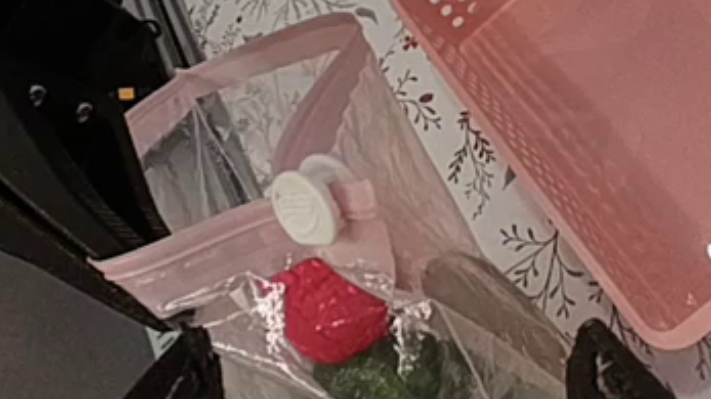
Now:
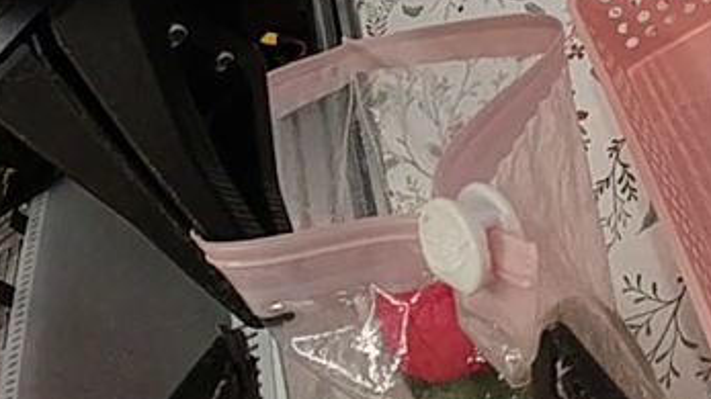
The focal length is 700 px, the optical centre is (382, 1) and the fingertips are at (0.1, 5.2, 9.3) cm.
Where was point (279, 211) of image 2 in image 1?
[160, 228]
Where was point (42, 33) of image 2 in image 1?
out of view
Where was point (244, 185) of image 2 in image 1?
[125, 212]
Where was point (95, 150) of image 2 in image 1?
out of view
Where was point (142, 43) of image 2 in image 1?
[10, 107]
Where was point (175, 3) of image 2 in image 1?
[30, 67]
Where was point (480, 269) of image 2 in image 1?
[332, 220]
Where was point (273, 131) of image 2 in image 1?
[142, 165]
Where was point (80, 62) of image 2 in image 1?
out of view
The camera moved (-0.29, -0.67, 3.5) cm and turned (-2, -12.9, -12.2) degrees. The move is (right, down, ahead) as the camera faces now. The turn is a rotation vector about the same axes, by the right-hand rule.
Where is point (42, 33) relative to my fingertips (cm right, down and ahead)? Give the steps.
Same point in image 1: out of view, so can't triangulate
Estimated depth ≈ 13.9 cm
Right of the camera ≈ -7.4 cm
Down from the camera ≈ 0.7 cm
From the fingertips = (right, down, depth) − fingertips = (-7.4, 0.7, 13.9) − (0.1, 5.2, 9.3) = (-7.5, -4.5, 4.6) cm
Is that point where the fingertips would close? no
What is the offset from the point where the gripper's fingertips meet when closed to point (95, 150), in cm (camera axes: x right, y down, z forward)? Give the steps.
Same point in image 1: out of view, so can't triangulate
Estimated depth ≈ 13.0 cm
Right of the camera ≈ -5.7 cm
Down from the camera ≈ 3.0 cm
From the fingertips = (right, down, depth) − fingertips = (-5.7, 3.0, 13.0) − (0.1, 5.2, 9.3) = (-5.8, -2.2, 3.7) cm
Is that point where the fingertips would close? no
